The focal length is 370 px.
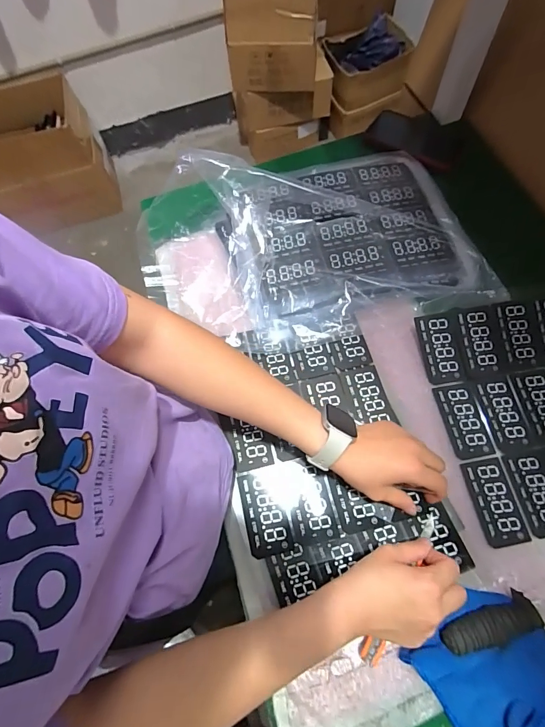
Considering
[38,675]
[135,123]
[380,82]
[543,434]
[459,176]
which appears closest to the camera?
[38,675]

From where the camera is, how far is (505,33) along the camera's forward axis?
52.7cm

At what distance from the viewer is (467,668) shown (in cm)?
34.4

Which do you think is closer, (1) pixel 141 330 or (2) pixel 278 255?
(1) pixel 141 330

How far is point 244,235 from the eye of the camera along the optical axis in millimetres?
482

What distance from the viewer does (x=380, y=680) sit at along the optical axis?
365 mm

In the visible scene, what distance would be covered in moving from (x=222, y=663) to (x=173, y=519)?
0.401 ft

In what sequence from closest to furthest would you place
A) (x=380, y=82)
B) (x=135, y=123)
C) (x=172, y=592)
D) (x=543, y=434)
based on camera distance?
(x=172, y=592) < (x=543, y=434) < (x=380, y=82) < (x=135, y=123)

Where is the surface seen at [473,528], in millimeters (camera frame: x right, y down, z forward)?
(222, 182, 409)

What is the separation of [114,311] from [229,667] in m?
0.304

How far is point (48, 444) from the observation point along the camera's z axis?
19.4 centimetres

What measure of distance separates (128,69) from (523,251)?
1689 mm

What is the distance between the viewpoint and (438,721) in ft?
1.196

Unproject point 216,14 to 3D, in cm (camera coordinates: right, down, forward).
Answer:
(-20.5, -127.1, 134.5)

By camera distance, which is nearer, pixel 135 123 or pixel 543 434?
pixel 543 434

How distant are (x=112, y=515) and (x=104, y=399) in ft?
0.239

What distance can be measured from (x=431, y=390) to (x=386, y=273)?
17.3cm

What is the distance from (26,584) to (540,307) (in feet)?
1.939

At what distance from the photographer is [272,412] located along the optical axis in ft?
1.204

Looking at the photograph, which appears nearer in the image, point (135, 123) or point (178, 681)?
point (178, 681)

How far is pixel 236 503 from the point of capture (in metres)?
0.433

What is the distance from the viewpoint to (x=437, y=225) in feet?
1.797

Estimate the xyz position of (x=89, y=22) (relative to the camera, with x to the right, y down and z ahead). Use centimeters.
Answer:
(-65.3, -122.0, 132.3)
